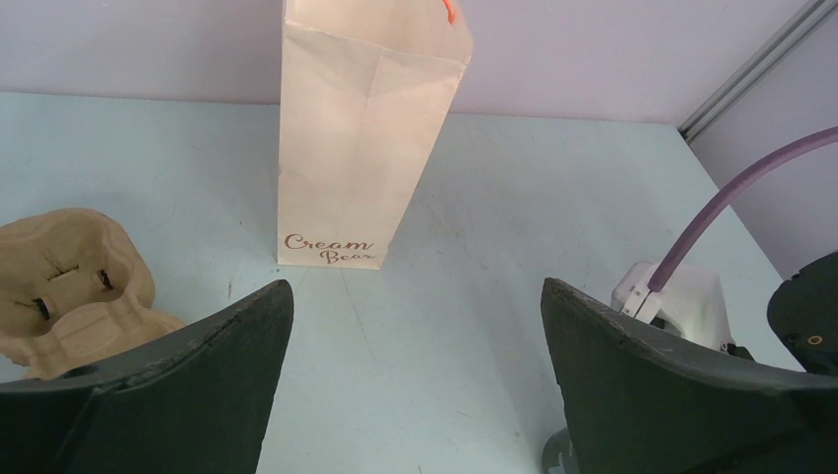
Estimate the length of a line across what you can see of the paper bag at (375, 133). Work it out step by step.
True span: about 11.4 cm
Edges: (279, 130), (436, 135)
Span in pixels = sqrt((436 - 279)^2 + (135 - 130)^2) = 157 px
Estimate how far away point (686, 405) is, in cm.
6.9
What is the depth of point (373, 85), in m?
0.279
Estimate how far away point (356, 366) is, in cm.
41.2
